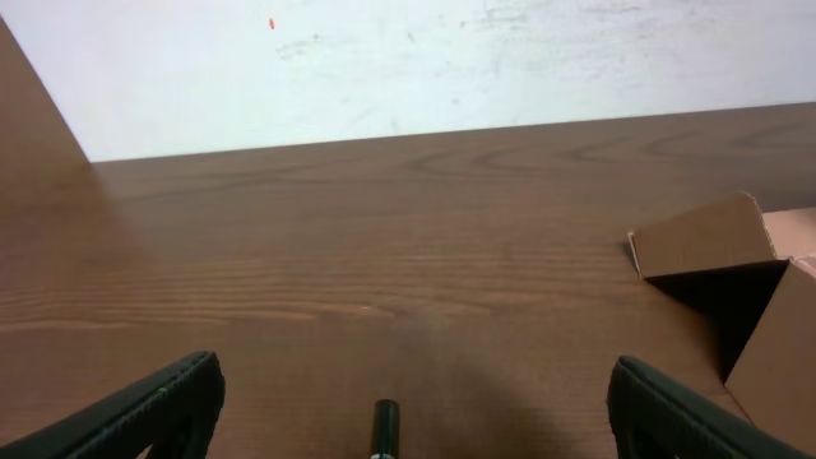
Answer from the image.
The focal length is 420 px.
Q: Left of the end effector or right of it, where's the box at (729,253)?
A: right
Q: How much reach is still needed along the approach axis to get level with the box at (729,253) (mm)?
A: about 128 mm
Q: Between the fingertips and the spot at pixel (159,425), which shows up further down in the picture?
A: the spot at pixel (159,425)
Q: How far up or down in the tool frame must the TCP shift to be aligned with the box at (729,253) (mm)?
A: down by 39 mm
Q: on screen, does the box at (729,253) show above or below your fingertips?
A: above
